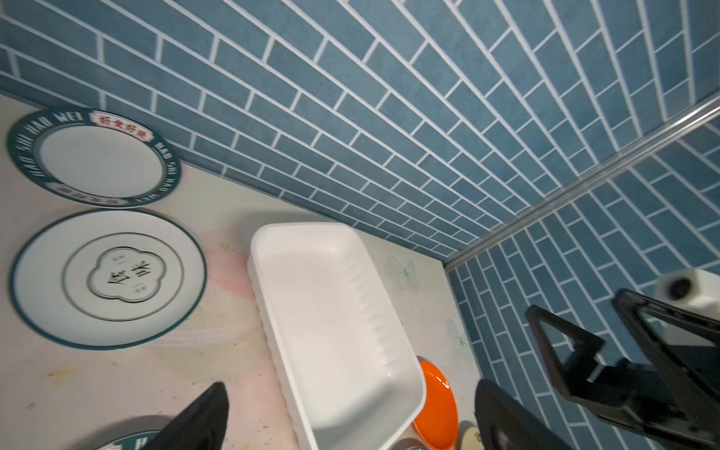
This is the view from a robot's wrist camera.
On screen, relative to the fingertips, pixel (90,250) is higher.
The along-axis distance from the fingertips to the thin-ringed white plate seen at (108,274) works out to 216 mm.
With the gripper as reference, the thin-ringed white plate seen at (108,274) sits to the left.
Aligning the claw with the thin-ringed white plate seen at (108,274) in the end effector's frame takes 306 mm left and 86 mm down.
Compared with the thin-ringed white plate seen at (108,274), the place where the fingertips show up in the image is lower.
